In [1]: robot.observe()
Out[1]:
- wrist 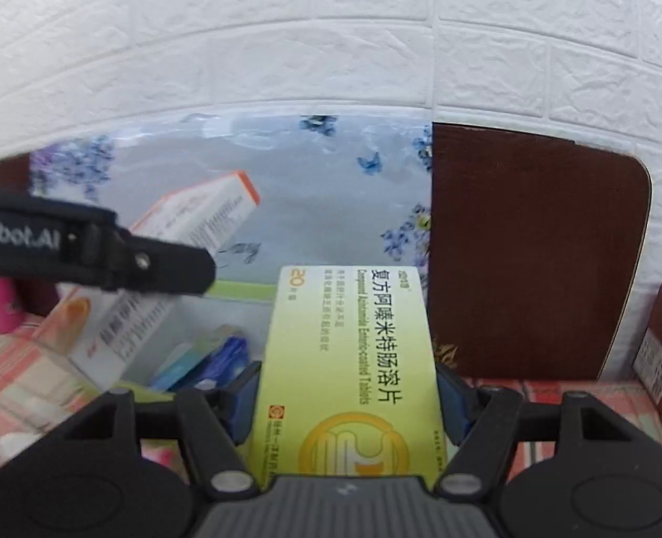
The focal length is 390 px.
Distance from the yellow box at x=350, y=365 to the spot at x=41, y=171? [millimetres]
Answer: 486 mm.
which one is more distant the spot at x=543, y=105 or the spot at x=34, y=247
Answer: The spot at x=543, y=105.
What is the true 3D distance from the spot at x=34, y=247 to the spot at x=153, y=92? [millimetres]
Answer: 343 mm.
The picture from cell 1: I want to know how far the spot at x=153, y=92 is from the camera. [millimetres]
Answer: 347 mm.
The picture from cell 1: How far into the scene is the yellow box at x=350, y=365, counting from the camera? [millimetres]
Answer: 128 mm.
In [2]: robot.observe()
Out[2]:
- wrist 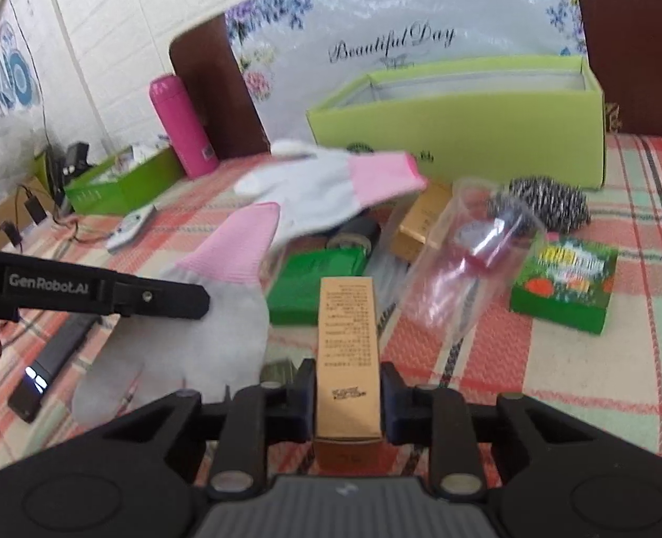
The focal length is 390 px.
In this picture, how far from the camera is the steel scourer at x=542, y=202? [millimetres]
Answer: 241 mm.
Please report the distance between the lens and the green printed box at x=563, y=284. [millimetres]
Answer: 197 mm.
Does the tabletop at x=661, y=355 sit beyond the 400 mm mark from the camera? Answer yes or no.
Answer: No.
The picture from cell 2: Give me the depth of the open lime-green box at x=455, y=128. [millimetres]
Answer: 310 mm.
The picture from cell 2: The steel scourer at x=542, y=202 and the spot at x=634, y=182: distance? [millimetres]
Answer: 136 mm.
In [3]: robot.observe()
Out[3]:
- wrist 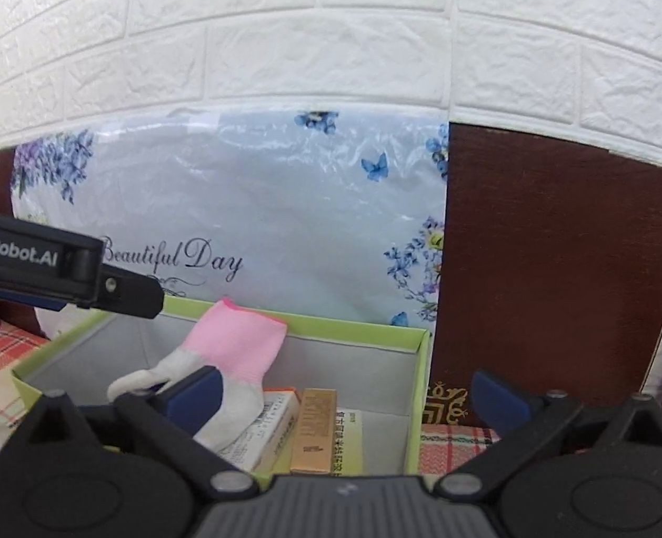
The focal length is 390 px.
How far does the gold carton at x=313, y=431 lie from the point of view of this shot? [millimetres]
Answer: 239 mm.
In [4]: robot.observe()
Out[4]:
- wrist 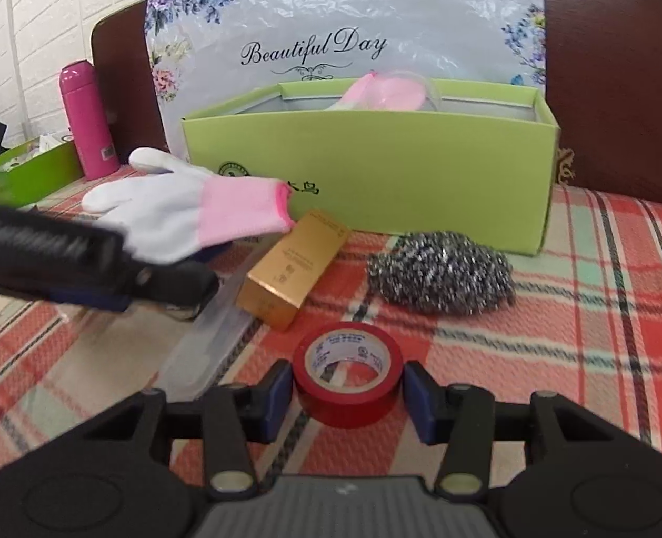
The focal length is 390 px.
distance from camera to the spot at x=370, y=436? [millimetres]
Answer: 148 mm.
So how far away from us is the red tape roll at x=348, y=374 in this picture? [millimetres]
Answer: 150 mm.
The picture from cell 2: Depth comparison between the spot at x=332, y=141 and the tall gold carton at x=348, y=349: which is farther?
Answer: The spot at x=332, y=141.
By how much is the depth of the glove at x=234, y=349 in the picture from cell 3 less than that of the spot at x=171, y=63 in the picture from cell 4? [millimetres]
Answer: 153 mm.
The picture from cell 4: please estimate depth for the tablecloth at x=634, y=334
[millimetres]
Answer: 170 mm.
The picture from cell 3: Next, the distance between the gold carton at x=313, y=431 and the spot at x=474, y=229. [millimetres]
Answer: 177 mm.
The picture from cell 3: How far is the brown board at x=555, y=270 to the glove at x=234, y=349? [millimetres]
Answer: 249 mm.
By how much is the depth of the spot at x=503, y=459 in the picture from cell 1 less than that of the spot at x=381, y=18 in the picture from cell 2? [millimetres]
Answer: 351 mm.
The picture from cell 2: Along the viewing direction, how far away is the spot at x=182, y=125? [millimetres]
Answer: 611 mm.
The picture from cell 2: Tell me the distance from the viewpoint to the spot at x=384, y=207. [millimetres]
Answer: 318 mm.
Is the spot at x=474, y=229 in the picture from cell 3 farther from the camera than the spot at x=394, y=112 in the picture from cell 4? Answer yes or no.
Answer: Yes.
